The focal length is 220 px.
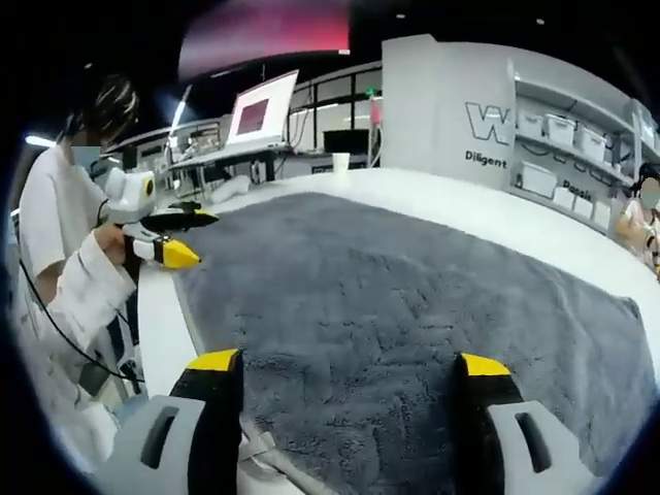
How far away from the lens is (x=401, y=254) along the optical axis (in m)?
0.229

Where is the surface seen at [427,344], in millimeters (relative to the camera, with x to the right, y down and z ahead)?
(54, 56, 123)

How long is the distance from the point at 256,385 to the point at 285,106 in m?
0.660

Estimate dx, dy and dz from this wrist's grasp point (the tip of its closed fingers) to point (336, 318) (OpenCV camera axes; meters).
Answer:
(-0.015, -0.013, 0.019)

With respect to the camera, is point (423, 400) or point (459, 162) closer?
point (423, 400)

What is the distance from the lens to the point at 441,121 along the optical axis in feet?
6.995

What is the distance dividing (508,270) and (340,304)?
19.7 centimetres

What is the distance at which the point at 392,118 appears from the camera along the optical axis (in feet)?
8.077

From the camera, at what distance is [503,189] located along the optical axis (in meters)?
1.966

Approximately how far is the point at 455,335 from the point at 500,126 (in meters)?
2.825

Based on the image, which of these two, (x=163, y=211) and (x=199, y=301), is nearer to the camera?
(x=199, y=301)

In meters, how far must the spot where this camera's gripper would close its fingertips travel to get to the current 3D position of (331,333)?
0.020

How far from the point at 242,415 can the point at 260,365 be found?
3.4 centimetres

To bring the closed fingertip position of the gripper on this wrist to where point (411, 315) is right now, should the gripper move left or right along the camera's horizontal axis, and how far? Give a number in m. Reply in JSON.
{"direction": "right", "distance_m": 0.039}

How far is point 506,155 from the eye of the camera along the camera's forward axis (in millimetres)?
1782

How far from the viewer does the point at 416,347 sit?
122 millimetres

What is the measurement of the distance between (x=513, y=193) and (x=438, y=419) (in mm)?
2305

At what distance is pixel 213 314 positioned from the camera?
14.3cm

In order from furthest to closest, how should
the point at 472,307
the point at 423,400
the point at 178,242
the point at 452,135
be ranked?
the point at 452,135
the point at 178,242
the point at 472,307
the point at 423,400

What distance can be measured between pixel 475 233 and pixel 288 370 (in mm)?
323

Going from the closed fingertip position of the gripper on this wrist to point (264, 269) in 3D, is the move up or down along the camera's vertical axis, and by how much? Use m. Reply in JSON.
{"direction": "up", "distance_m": 0.043}

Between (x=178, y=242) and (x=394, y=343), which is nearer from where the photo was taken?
(x=394, y=343)

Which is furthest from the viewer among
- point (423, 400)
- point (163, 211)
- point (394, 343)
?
point (163, 211)

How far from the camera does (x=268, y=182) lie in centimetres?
71.3

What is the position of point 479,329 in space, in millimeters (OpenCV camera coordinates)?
(99, 52, 129)

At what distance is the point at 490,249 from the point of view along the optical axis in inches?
9.68

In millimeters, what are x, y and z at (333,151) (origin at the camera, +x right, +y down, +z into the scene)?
(-161, -1929, 3646)
